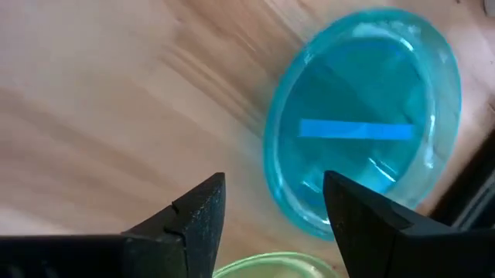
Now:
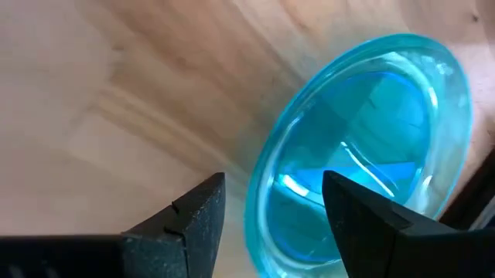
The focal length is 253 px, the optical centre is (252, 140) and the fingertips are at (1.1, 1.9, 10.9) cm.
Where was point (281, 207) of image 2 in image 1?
[294, 152]
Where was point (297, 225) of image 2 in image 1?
[310, 173]
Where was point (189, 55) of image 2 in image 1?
[224, 25]
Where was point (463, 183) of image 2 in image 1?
[469, 153]
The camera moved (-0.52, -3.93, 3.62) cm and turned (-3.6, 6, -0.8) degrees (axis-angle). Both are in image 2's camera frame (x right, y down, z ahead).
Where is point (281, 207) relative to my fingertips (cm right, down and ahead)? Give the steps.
Same point in image 1: (294, 152)
Lens distortion: small
Corrected for the turn = (294, 152) rotated by (3.6, -6, 0.8) degrees = (267, 136)
Parallax in y = 136 - 207 = -71 px
Pixels from centre = 136 - 140 = -4 px
Depth = (focal length × move down - pixels from centre × move ahead) / parallax = (253 × (-3.93) - (-4) × 3.62) / (-71) = (-994.29 - (-14.48)) / (-71) = -979.81 / (-71) = 13.8 cm
Right of the camera = (x - centre x) × depth / focal length = (281 - 252) × 13.8 / 253 = 1.6 cm
Down from the camera = (y - centre y) × depth / focal length = (207 - 140) × 13.8 / 253 = 3.7 cm
Offset = (right, down, depth) - fingertips = (1.6, 3.7, 13.8) - (1.1, 1.9, 10.9) = (0.5, 1.8, 2.9) cm
Between the fingers? no
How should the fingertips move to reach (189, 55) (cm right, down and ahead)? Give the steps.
Same point in image 1: (224, 25)
Lens distortion: small
Corrected for the turn = (224, 25) rotated by (3.6, -6, 0.8) degrees = (197, 2)
Parallax in y = 2 - 55 = -53 px
Pixels from centre = 2 - 140 = -138 px
Depth = (focal length × move down - pixels from centre × move ahead) / parallax = (253 × (-3.93) - (-138) × 3.62) / (-53) = (-994.29 - (-499.56)) / (-53) = -494.73 / (-53) = 9.3 cm
Right of the camera = (x - centre x) × depth / focal length = (189 - 252) × 9.3 / 253 = -2.3 cm
Down from the camera = (y - centre y) × depth / focal length = (55 - 140) × 9.3 / 253 = -3.1 cm
Offset = (right, down, depth) - fingertips = (-2.3, -3.1, 9.3) - (1.1, 1.9, 10.9) = (-3.4, -5.0, -1.6) cm
Between the fingers? no
